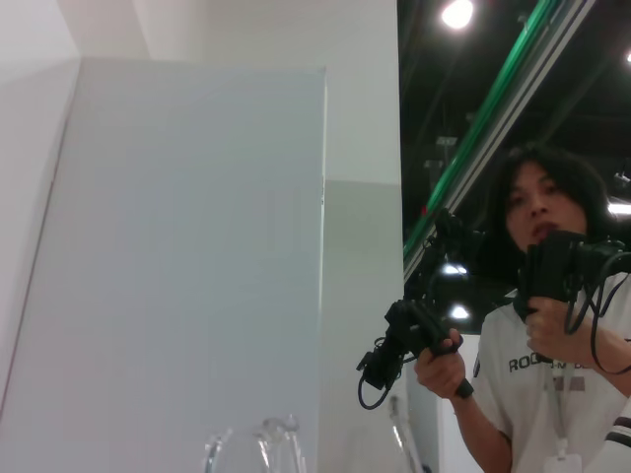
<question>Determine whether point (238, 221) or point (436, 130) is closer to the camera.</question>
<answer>point (238, 221)</answer>
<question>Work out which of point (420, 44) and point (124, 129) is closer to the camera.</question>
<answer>point (124, 129)</answer>
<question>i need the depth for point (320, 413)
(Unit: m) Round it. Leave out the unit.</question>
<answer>1.9</answer>
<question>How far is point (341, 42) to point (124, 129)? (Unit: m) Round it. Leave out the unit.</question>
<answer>1.7</answer>
